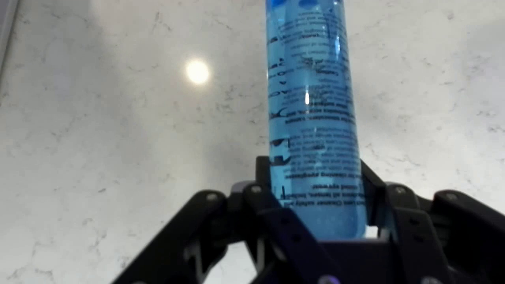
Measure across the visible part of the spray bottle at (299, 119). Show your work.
Physical size ≈ 4.3 cm
Edges: (269, 123), (354, 114)
Size in the image = √((354 - 269)² + (123 - 114)²) = 85 px
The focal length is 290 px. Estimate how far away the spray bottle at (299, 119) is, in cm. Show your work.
Distance = focal length · physical size / size in the image = 290 · 4.3 / 85 = 14.7 cm
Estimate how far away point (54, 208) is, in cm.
22.0
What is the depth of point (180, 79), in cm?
23.6
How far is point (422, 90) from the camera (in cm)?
23.1
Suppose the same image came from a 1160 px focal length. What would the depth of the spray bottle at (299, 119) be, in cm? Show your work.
Distance = focal length · physical size / size in the image = 1160 · 4.3 / 85 = 58.7 cm
